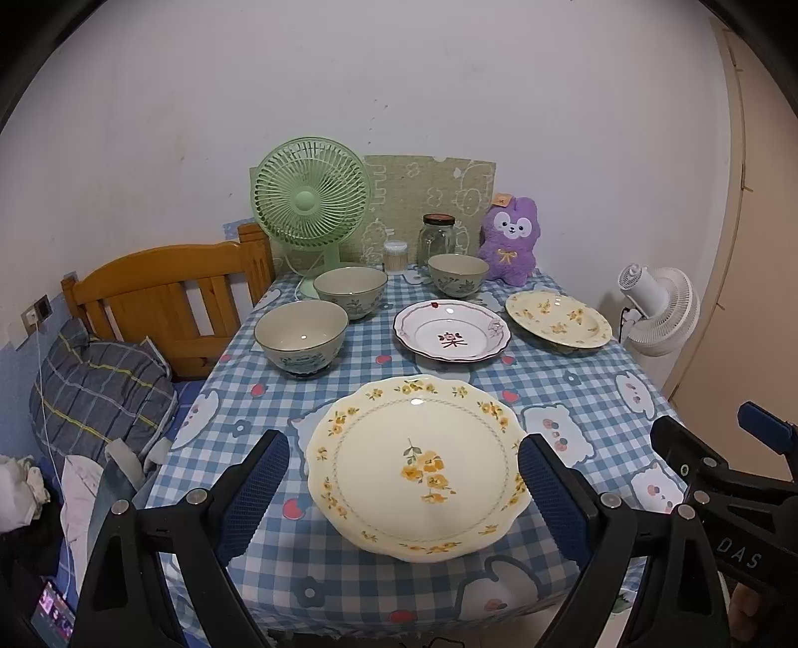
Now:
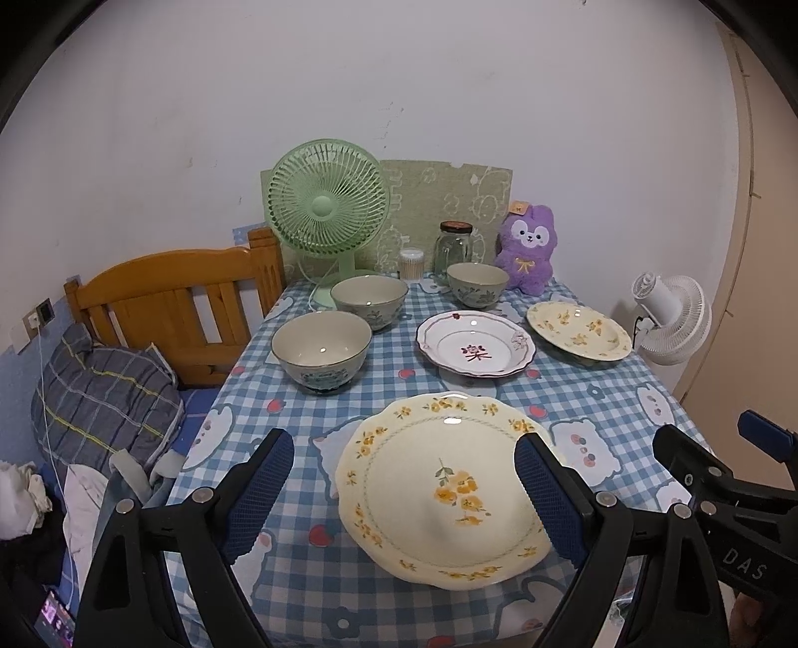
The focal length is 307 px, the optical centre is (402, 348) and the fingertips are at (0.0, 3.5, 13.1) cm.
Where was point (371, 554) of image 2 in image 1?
[336, 526]
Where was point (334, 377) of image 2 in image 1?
[312, 361]
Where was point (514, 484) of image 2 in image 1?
[478, 465]
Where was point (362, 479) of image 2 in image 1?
[333, 456]
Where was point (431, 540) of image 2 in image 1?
[395, 514]
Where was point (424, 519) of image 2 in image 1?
[390, 494]
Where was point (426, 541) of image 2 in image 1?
[390, 515]
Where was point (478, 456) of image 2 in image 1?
[445, 436]
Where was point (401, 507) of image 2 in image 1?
[368, 483]
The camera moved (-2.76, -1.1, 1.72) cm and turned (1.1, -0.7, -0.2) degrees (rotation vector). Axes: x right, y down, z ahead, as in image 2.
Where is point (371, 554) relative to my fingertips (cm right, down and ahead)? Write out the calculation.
Match in image 1: (336, 526)
Lens distortion: too large to triangulate
Estimated depth ≈ 18.7 cm
Right of the camera ≈ -2.3 cm
Down from the camera ≈ 15.1 cm
From the fingertips = (right, down, depth) − fingertips = (-2.3, 15.1, 18.7) − (0.0, 3.5, 13.1) = (-2.3, 11.6, 5.6) cm
Between the fingers? no
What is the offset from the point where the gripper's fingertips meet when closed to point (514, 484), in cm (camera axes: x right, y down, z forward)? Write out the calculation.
Match in image 1: (478, 465)
Lens distortion: too large to triangulate
Estimated depth ≈ 26.3 cm
Right of the camera ≈ 10.8 cm
Down from the camera ≈ 13.3 cm
From the fingertips = (right, down, depth) − fingertips = (10.8, 13.3, 26.3) − (0.0, 3.5, 13.1) = (10.8, 9.8, 13.2) cm
Between the fingers? no
